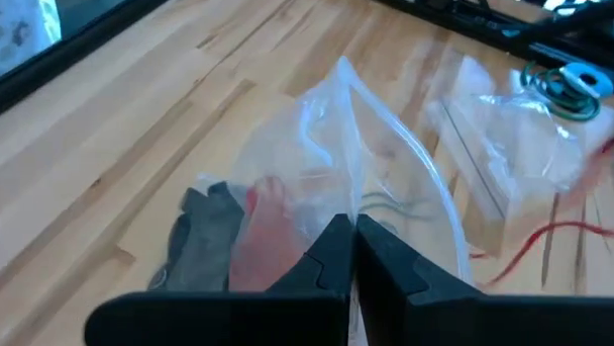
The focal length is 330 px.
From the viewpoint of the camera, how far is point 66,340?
0.252 m

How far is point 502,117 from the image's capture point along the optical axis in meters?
0.433

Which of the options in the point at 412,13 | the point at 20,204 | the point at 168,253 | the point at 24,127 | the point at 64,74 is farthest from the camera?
the point at 412,13

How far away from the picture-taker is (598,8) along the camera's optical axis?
1.382ft

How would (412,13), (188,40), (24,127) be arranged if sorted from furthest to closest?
(412,13), (188,40), (24,127)

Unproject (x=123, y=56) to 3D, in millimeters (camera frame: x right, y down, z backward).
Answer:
(-233, -149, -420)

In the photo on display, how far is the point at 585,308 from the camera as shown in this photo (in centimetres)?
3.3

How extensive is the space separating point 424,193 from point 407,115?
113mm

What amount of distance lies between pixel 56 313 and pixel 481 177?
43.2cm

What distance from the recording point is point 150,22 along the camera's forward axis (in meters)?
0.459

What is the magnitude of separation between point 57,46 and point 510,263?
563 mm

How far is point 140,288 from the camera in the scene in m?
0.277

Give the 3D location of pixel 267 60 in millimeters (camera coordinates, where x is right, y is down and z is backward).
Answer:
(-54, -153, -446)

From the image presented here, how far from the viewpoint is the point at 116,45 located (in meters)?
0.429

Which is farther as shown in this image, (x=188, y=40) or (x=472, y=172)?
(x=188, y=40)

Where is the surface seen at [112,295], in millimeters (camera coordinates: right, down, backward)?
(-161, 102, -272)

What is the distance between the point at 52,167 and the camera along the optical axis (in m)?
0.328

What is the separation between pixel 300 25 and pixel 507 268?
419 millimetres

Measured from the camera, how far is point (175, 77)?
1.346 feet

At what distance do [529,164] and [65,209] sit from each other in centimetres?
50.9

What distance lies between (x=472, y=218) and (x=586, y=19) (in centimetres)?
33.8

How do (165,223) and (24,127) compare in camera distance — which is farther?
(24,127)

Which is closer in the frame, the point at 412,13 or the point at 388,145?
the point at 388,145
